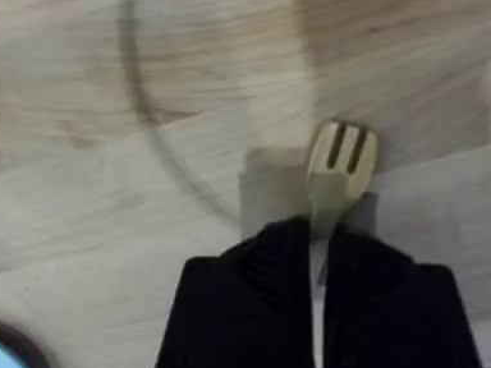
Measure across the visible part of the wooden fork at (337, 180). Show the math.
True size ≈ 2.7 cm
Edges: (306, 174), (367, 186)
Apparent size = sqrt((367 - 306)^2 + (186 - 174)^2) = 62 px
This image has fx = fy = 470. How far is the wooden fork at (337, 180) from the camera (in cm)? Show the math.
Distance from the camera = focal length * true size / apparent size = 470 * 2.7 / 62 = 20.5 cm
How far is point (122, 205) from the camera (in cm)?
20.4
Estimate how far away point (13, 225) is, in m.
0.210
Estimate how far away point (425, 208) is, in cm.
20.3
